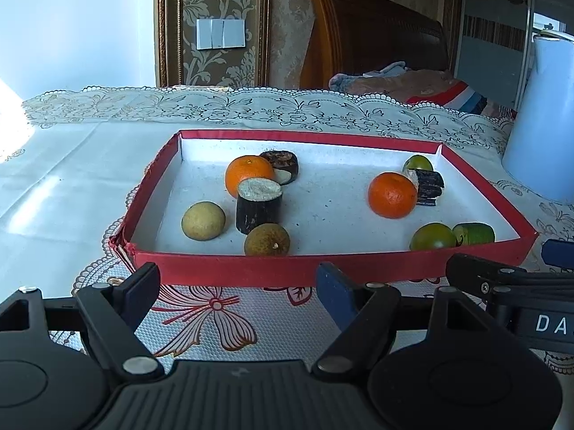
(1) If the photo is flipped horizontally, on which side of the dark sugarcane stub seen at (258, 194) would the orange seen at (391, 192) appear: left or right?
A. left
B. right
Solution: A
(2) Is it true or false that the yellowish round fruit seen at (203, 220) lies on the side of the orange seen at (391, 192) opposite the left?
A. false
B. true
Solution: A
